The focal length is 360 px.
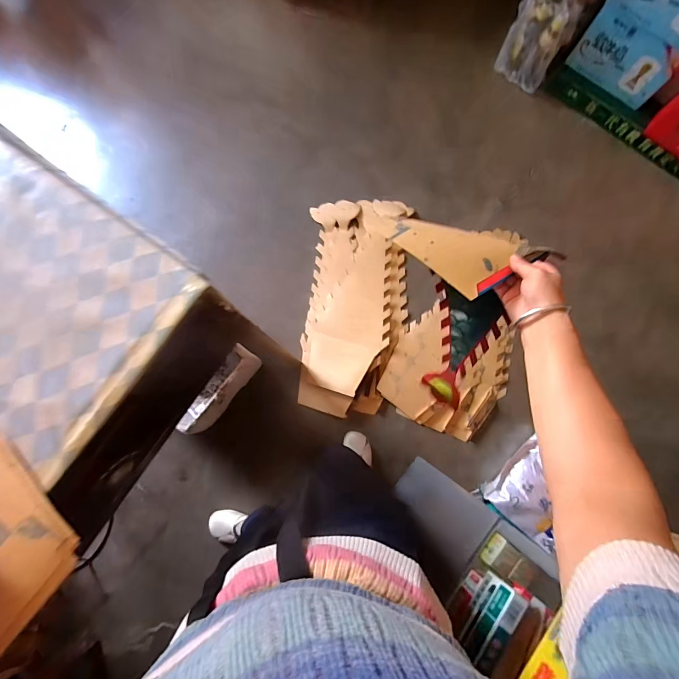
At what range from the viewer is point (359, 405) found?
121.5 centimetres

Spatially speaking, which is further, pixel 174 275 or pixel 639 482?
pixel 174 275

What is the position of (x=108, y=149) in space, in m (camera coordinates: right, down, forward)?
(-0.943, -0.776, 1.468)

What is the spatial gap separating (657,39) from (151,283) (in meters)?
1.705

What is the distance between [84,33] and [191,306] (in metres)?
2.159

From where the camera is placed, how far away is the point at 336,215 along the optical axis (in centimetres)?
133.2

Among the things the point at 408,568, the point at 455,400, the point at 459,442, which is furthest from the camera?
the point at 459,442

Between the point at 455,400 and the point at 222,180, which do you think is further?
the point at 222,180

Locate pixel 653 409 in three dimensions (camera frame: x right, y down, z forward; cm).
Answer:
(114.6, 25.6, 131.7)

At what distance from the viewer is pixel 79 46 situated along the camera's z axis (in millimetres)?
1687

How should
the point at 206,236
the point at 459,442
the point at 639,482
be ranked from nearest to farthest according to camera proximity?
the point at 639,482 < the point at 459,442 < the point at 206,236

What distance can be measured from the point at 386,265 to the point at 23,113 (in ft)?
4.645

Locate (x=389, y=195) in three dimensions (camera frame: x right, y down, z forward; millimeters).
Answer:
(202, -582, 1460)

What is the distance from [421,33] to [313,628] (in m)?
1.967

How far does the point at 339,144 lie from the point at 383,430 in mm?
1141

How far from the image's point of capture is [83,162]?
4.450 feet

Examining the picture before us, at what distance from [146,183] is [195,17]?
2.360 feet

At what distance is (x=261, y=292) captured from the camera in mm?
1333

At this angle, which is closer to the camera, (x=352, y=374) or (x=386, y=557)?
(x=386, y=557)

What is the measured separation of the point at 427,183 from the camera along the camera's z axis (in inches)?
56.28

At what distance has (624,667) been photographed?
16.8 centimetres

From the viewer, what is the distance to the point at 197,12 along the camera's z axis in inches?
57.98

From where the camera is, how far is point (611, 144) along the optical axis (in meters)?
1.413
